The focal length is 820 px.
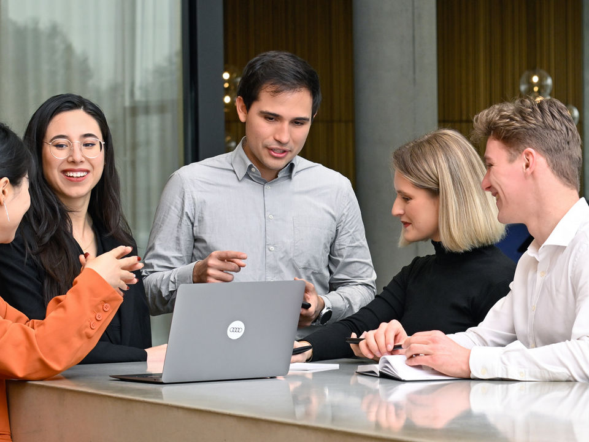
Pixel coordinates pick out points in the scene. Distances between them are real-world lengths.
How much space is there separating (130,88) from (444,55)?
9.26m

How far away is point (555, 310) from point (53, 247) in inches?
54.6

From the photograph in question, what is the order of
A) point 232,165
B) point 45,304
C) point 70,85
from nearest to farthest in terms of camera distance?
point 45,304 → point 232,165 → point 70,85

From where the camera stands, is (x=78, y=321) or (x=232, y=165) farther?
(x=232, y=165)

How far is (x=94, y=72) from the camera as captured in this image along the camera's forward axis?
3.89 metres

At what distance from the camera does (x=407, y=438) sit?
3.91 ft

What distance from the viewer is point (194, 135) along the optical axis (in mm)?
4036

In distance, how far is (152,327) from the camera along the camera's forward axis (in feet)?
13.4

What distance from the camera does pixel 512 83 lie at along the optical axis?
42.6ft

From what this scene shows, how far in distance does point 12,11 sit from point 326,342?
219 centimetres

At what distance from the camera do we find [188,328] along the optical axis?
1782mm

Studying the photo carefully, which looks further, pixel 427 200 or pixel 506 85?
pixel 506 85

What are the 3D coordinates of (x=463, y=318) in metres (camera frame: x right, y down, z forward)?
(0.50, 0.29, 2.41)

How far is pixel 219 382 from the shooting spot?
1.85 m

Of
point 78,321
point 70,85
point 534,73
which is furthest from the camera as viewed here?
point 534,73

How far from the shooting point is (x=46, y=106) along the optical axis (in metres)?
2.56

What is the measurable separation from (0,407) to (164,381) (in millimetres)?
420

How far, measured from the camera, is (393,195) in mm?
7414

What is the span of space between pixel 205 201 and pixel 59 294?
826 mm

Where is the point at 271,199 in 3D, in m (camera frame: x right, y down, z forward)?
(-0.09, -0.08, 3.11)

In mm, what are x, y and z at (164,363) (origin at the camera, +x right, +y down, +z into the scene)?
(-280, 308, 1755)

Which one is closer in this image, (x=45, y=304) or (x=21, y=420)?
(x=21, y=420)

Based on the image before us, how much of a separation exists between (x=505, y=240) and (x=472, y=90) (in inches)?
327
